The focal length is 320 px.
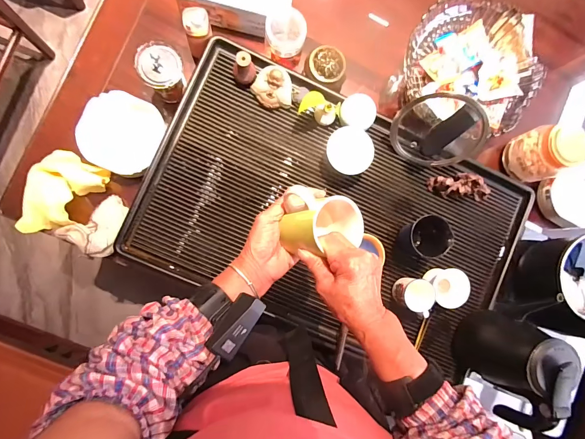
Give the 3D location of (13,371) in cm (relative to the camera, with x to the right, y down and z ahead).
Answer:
(-89.8, 49.1, 98.5)

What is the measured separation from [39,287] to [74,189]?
2.189ft

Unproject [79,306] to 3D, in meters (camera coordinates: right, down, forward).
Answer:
(-0.758, 0.311, 1.107)

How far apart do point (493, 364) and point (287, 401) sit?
530mm

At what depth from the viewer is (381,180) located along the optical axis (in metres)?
0.684

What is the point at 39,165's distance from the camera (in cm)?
62.9

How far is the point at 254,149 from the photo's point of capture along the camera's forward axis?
2.269ft

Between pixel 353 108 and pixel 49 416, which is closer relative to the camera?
pixel 49 416

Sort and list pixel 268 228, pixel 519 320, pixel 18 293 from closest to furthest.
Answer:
1. pixel 268 228
2. pixel 519 320
3. pixel 18 293

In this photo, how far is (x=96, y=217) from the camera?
0.631 metres

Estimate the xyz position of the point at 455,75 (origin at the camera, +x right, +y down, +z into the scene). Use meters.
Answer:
(0.318, -0.277, 0.640)

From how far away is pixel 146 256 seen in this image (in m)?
0.628

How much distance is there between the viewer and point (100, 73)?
2.305 ft

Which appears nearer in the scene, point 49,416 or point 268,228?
point 49,416

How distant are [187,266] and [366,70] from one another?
603mm

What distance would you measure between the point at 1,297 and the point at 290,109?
116.7 centimetres

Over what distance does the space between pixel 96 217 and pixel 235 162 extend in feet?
0.976

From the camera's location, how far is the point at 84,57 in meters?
0.689

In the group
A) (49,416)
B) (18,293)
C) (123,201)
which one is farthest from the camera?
(18,293)

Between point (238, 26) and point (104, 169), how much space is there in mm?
410

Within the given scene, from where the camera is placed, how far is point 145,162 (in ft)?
2.134

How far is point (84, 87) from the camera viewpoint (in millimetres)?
689

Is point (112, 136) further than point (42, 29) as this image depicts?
No
